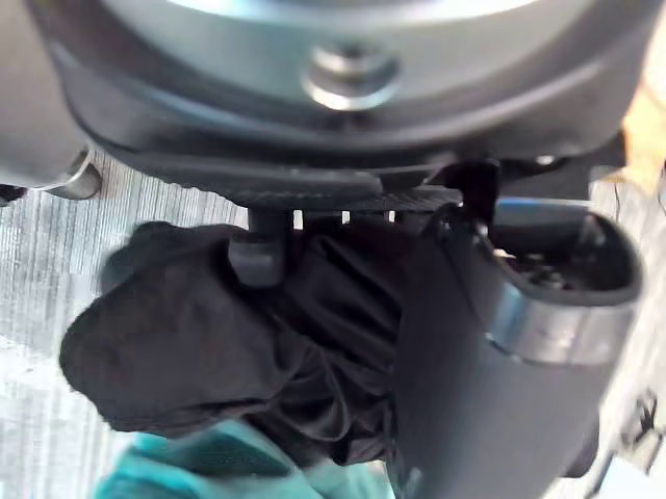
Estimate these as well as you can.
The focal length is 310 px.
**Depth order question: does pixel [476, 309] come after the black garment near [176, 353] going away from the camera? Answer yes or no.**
no

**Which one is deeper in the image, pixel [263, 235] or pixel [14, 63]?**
pixel [14, 63]

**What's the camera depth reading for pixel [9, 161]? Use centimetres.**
19.9 centimetres

